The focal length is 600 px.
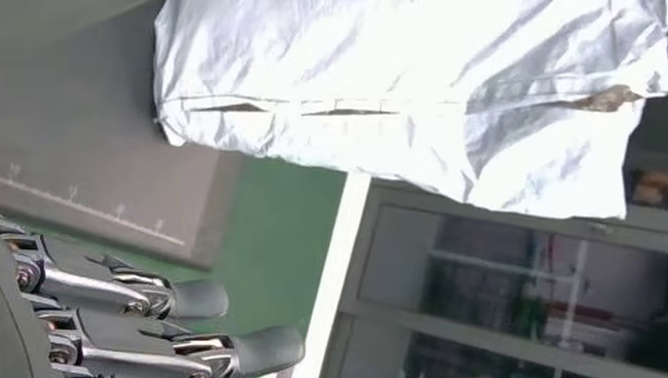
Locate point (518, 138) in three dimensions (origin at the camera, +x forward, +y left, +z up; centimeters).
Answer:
(41.1, -12.1, 3.3)

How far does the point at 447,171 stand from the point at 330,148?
83mm

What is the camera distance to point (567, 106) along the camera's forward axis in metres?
0.405

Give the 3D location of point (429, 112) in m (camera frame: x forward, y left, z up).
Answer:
(0.413, -0.063, 0.051)

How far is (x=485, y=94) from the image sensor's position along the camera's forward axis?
1.343 ft

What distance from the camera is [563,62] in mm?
399

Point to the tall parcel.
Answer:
(440, 61)

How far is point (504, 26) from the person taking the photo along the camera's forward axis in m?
0.405

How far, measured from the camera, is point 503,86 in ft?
1.336

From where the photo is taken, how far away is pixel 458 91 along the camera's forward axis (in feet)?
1.345

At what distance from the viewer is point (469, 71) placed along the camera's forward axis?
1.339 ft

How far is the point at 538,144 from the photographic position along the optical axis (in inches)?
16.17
